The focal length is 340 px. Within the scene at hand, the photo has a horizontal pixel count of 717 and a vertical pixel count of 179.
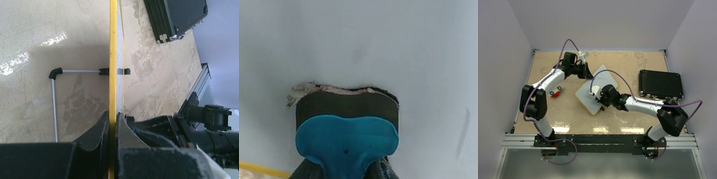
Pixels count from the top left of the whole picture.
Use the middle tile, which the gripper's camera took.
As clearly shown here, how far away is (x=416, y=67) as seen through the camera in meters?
0.217

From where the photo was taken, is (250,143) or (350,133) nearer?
(350,133)

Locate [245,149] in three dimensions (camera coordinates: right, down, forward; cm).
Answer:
(-6.6, 3.5, 19.6)

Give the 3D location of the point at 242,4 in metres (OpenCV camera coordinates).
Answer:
(-0.065, -0.047, 0.194)

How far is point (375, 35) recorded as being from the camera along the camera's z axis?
211 millimetres

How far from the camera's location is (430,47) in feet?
0.717

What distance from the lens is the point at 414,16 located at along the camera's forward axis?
0.708 ft

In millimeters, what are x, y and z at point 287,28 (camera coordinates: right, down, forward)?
(-41, -35, 200)

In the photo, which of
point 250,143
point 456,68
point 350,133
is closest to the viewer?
point 350,133

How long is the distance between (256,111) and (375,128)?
100 millimetres

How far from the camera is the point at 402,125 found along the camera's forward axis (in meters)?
0.215

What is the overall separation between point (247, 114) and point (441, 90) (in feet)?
0.395

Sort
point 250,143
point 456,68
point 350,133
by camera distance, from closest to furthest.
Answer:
point 350,133 < point 250,143 < point 456,68

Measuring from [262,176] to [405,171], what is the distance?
0.089 metres

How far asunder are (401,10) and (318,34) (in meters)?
0.053

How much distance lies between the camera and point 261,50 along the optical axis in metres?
0.197

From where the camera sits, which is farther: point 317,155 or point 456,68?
point 456,68

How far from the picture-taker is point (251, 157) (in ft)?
0.644

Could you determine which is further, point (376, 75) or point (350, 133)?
point (376, 75)

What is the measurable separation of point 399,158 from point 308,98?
0.356 feet

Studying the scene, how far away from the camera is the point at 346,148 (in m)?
0.122

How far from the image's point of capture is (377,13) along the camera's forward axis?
211mm
